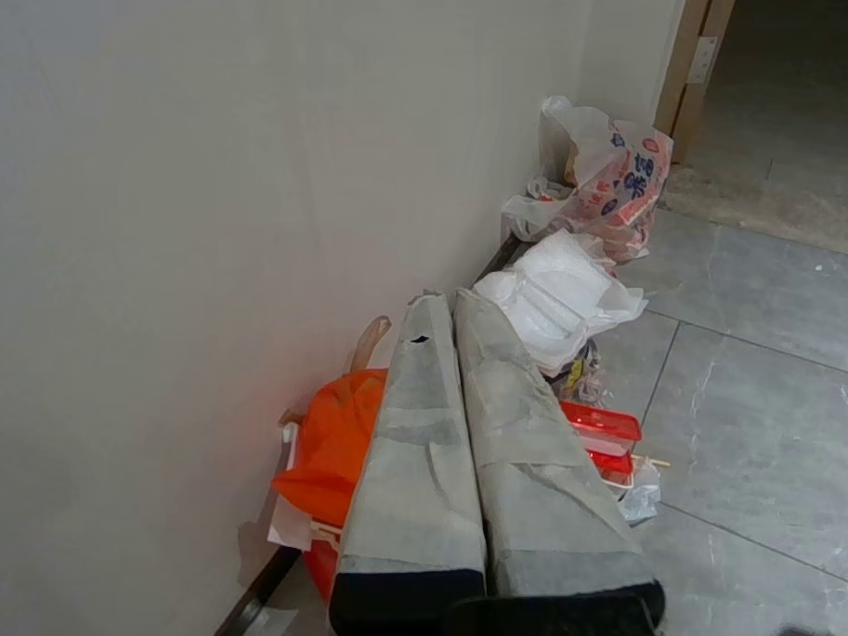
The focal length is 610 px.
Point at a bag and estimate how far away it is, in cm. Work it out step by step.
Pixel: (621, 149)
Endpoints: (540, 167), (654, 206)
Size in pixels = √((654 - 540)² + (206 - 167)²) = 120 px
True size ≈ 24.8 cm
Depth = focal length × true size / size in pixels = 610 × 24.8 / 120 = 126.1 cm
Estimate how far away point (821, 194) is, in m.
1.443
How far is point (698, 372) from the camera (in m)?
1.058
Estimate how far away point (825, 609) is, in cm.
77.0
